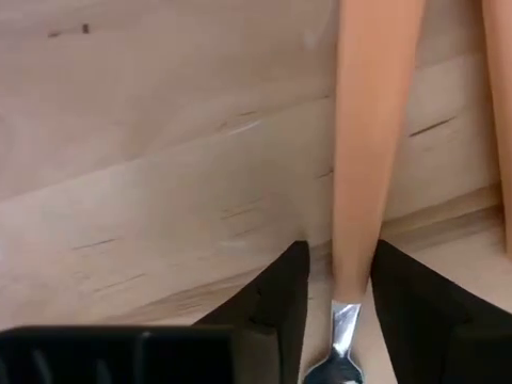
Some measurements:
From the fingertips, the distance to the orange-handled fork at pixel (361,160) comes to 3.4 centimeters.
